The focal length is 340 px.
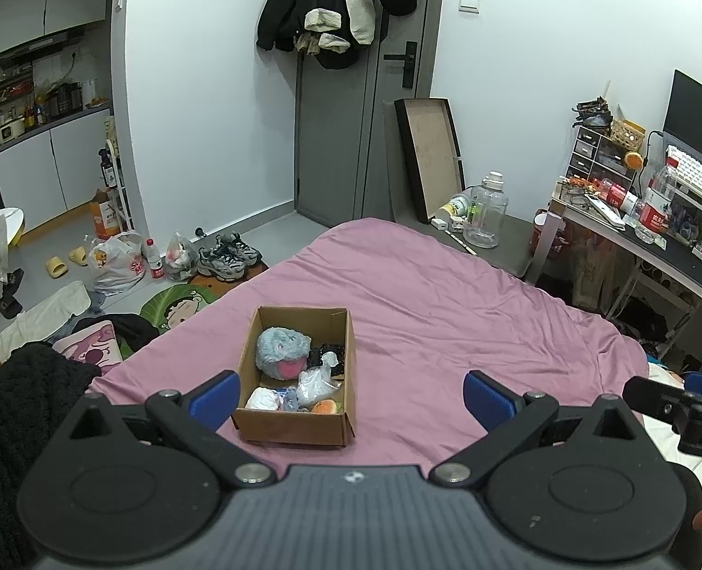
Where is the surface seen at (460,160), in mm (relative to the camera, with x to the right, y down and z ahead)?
(421, -482, 1211)

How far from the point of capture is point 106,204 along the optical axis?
4.801 feet

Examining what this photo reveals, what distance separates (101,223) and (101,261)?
527 mm

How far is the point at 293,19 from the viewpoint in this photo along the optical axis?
1112mm

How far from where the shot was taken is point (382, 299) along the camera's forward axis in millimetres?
689

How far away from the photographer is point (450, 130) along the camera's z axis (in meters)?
1.16

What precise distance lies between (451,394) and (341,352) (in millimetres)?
189

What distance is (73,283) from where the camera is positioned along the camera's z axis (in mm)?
1274

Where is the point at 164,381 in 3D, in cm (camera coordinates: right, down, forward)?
(-31.1, 15.9, 49.2)

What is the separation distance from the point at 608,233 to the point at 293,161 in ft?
5.29

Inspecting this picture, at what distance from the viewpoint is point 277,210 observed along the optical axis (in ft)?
6.16

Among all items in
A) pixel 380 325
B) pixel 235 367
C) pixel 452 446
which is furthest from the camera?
pixel 380 325

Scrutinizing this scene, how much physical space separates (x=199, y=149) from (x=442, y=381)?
138.2 centimetres

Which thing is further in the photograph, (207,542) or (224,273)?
(224,273)

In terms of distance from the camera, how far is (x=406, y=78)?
1.18 metres

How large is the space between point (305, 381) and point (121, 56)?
4.442ft

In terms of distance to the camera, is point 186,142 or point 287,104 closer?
point 186,142

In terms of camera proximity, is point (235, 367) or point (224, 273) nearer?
point (235, 367)

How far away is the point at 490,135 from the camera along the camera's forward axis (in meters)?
1.10

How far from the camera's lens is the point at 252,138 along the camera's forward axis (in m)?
1.53

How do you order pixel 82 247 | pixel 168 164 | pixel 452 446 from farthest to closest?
pixel 82 247
pixel 168 164
pixel 452 446

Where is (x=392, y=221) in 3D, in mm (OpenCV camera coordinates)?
(128, -192, 1024)

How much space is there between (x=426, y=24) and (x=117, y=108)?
1.28m
